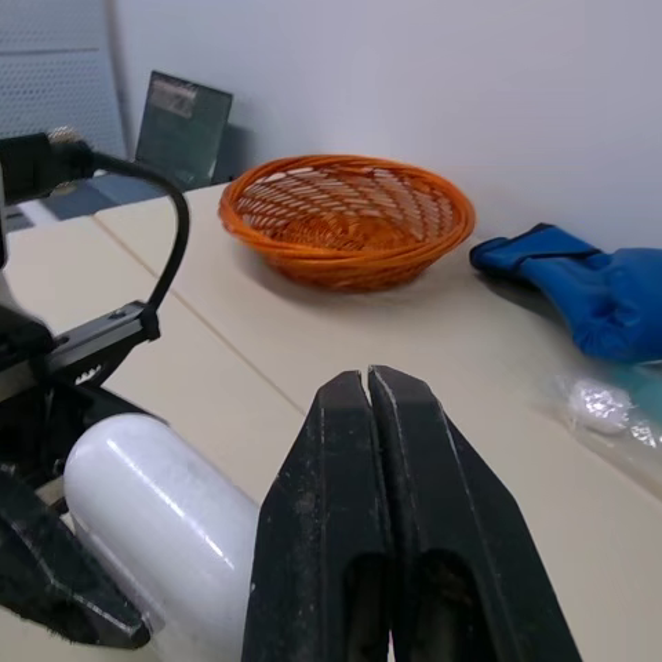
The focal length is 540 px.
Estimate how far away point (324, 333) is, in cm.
53.6
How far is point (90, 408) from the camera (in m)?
0.167
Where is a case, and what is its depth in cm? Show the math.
Position in the image: (163, 530)
Opposite edges: (122, 590), (224, 476)
Apparent size = √((224 − 122)² + (590 − 476)²) = 153 px
Real size ≈ 2.6 cm
Distance = focal length × real size / apparent size = 540 × 2.6 / 153 = 9.2 cm
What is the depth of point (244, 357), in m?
0.498
